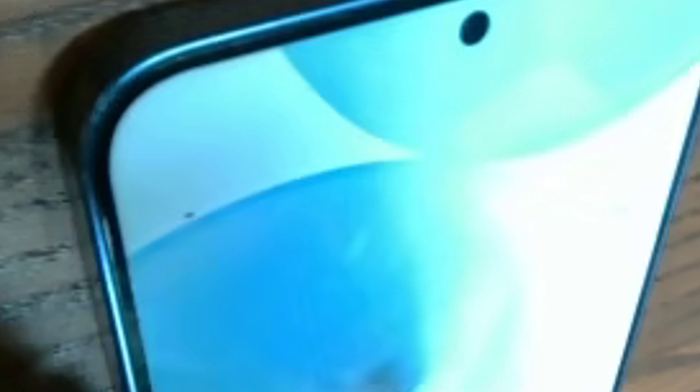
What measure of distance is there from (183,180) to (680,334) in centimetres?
12.3

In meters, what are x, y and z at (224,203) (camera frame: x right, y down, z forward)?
(-0.011, 0.001, 0.074)

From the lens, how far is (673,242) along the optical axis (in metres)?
0.141

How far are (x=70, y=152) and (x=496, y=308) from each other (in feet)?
0.190

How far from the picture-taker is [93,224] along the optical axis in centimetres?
6.8

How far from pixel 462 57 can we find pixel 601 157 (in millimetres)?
29

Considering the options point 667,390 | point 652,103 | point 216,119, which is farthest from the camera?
point 667,390

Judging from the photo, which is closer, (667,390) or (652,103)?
(652,103)

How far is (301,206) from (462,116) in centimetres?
1.9

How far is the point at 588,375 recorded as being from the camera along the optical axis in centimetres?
12.8

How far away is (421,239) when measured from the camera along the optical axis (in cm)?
9.0

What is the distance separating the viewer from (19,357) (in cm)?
8.1

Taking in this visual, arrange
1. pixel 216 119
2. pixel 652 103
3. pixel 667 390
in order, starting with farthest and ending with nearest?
1. pixel 667 390
2. pixel 652 103
3. pixel 216 119

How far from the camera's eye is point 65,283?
0.261ft

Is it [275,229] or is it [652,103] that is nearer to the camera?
[275,229]

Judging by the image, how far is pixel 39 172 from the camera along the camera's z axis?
7.2 cm

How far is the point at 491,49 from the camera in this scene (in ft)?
0.265

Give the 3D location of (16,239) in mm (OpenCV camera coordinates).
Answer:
(-30, 4, 74)

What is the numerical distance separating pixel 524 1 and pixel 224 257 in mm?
37

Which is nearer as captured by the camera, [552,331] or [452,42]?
[452,42]

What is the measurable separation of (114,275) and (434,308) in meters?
0.041

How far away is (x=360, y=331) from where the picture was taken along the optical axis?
0.306ft

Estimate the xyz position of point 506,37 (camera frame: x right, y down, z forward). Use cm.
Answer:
(1.5, -1.5, 8.1)
